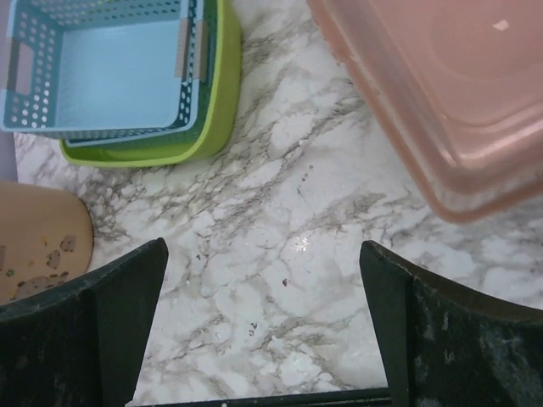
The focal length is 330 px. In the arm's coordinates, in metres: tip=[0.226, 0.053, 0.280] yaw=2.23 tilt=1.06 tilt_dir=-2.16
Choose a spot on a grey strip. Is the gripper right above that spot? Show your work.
Grey strip: at (202, 30)
Going straight down, the gripper lands at: (385, 243)
Offset right in the picture ≈ -0.196 m
Offset up in the picture ≈ 0.277 m
Picture right, in the arm's axes = (cos(yaw), sin(yaw)) = (cos(2.23), sin(2.23)) = (-0.612, 0.790)
Picture up, in the arm's axes = (-sin(yaw), cos(yaw)) = (-0.790, -0.612)
Move = offset right · picture right + offset up · picture up = -0.196 · (-0.612, 0.790) + 0.277 · (-0.790, -0.612) = (-0.099, -0.324) m
Goal = tip + move = (0.226, 0.053) + (-0.099, -0.324) = (0.127, -0.271) m
Distance to move = √((-0.099)² + (-0.324)²) = 0.339 m
Lined up (within 0.02 m)? 0.339 ≥ 0.02, so no
